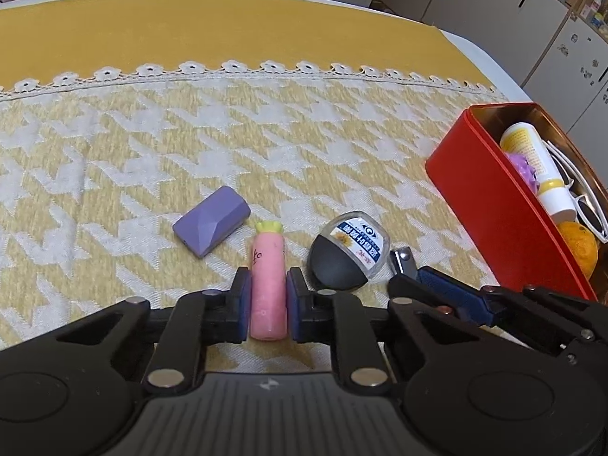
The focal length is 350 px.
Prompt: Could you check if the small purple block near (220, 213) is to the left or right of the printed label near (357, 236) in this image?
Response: left

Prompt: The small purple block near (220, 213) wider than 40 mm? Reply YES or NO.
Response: NO

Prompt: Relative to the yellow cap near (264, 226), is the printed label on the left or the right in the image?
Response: right

